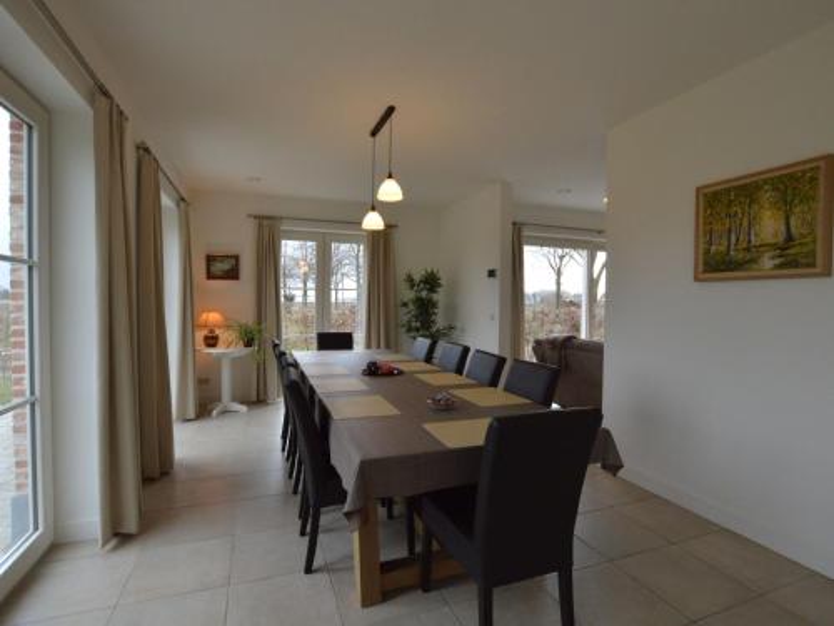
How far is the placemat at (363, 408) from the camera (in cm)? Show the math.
Edge pixels: (329, 410), (393, 405)
Real size: about 33.0 cm
Size in pixels = sqrt((393 - 329)^2 + (410 - 405)^2) = 64 px
Focal length: about 430 px
Distance from the camera = focal length * real size / size in pixels = 430 * 33.0 / 64 = 221.7 cm
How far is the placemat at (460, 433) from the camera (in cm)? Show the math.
Edge pixels: (422, 426), (490, 421)
Real size: about 28.4 cm
Size in pixels = sqrt((490 - 422)^2 + (426 - 421)^2) = 68 px
Distance from the camera = focal length * real size / size in pixels = 430 * 28.4 / 68 = 179.6 cm
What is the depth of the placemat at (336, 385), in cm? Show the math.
Edge pixels: (313, 386), (365, 383)
Real size: about 33.6 cm
Size in pixels = sqrt((365 - 313)^2 + (386 - 383)^2) = 52 px
Distance from the camera = focal length * real size / size in pixels = 430 * 33.6 / 52 = 277.8 cm
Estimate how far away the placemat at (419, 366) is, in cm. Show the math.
Edge pixels: (394, 363), (439, 370)
Real size: about 37.7 cm
Size in pixels = sqrt((439 - 394)^2 + (370 - 363)^2) = 46 px
Distance from the camera = focal length * real size / size in pixels = 430 * 37.7 / 46 = 352.4 cm
